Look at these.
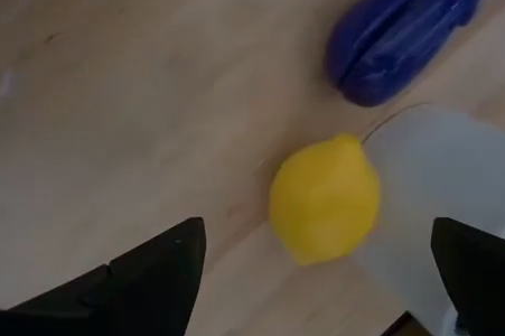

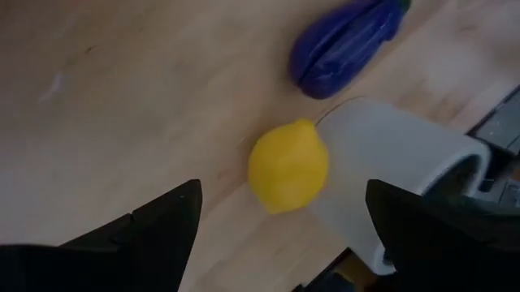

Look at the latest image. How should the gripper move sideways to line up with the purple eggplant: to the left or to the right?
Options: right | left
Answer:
right
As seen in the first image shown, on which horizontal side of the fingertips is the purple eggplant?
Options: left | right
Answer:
right
